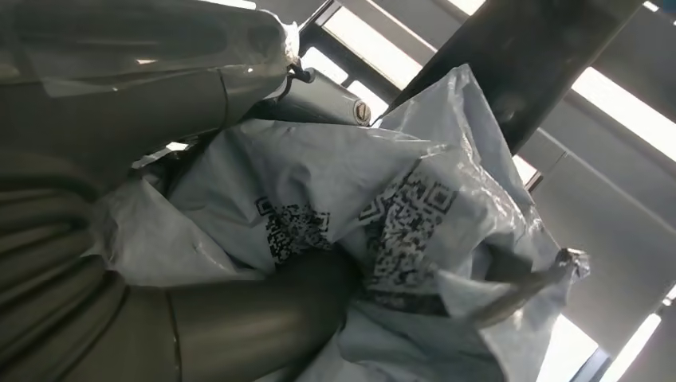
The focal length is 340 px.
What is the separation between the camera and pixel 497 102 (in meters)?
0.394

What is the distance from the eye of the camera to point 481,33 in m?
0.406

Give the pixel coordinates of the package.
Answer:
(383,216)
